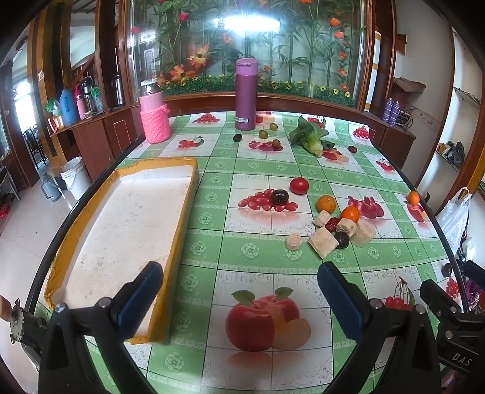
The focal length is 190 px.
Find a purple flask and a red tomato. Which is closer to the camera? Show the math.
Purple flask: at (246, 67), depth ~ 38.7 cm
Red tomato: at (299, 185), depth ~ 29.9 cm
Depths: 29.9 < 38.7
Closer: red tomato
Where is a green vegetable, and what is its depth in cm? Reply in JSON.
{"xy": [307, 136], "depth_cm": 42.5}
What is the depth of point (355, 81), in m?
0.978
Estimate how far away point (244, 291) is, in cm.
19.5
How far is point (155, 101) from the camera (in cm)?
39.1
